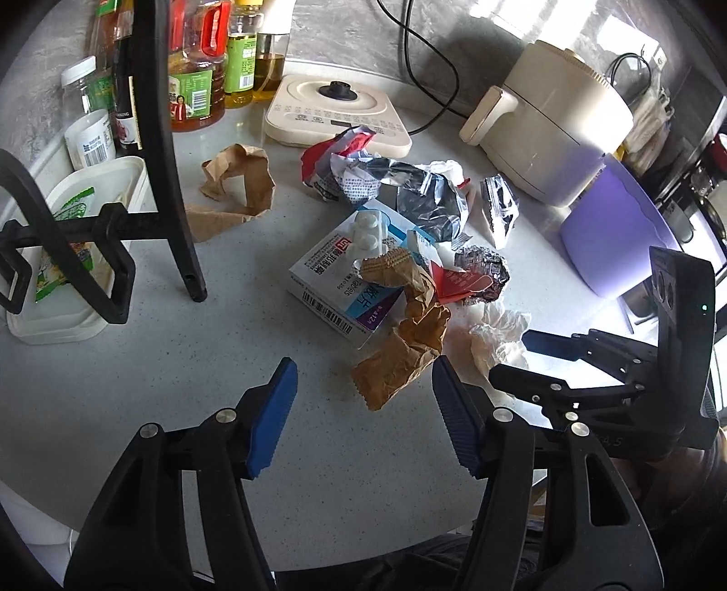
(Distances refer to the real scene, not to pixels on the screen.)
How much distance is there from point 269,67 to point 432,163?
0.284 metres

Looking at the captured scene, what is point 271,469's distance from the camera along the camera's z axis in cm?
12.3

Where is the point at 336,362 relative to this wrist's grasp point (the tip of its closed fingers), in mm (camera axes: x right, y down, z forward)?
(-16, 9, 37)

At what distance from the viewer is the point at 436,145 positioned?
0.376m

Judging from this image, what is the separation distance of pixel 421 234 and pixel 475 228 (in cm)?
10.5

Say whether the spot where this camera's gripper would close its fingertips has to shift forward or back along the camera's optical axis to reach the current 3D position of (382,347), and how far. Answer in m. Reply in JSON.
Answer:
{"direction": "forward", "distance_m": 0.035}

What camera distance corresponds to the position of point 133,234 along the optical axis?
9.9cm

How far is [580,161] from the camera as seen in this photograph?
0.301m

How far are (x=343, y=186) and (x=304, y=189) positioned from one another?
0.160 ft

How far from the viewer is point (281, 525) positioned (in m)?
0.106

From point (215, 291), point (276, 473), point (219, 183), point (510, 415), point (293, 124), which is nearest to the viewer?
point (510, 415)

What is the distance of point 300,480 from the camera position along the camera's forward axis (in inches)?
4.89

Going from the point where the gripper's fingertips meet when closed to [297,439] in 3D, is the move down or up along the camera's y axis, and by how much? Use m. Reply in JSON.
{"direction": "down", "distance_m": 0.047}

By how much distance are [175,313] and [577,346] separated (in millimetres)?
290

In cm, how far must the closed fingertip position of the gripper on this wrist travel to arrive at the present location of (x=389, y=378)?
3.0

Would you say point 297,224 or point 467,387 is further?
point 297,224

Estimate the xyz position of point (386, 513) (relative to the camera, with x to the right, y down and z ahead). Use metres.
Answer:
(0.014, 0.129, 0.124)

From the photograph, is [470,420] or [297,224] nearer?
[470,420]

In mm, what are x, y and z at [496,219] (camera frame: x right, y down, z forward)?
(141, -75, 264)

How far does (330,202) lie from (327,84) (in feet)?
0.861

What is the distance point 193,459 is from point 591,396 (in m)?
0.175

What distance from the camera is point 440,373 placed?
108 mm

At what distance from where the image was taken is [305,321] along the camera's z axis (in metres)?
0.175

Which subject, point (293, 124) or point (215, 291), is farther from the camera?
point (293, 124)

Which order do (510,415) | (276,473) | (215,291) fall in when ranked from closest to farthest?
(510,415)
(276,473)
(215,291)

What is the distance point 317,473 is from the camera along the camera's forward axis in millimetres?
129

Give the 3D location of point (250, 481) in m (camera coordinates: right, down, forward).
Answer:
(-0.060, 0.101, 0.115)
